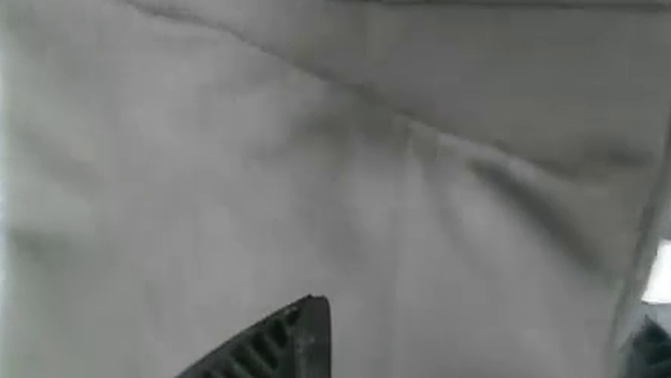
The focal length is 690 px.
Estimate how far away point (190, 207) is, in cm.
16.8
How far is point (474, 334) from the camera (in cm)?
15.9
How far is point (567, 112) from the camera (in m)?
0.147
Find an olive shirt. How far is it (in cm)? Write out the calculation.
Pixel: (335, 146)
Edge pixels: (5, 206), (665, 206)
Size in the image = 665 − 5 = 660 px
True size ≈ 16.6 cm
Distance from the camera = focal length × true size ÷ size in the image = 690 × 16.6 ÷ 660 = 17.4 cm
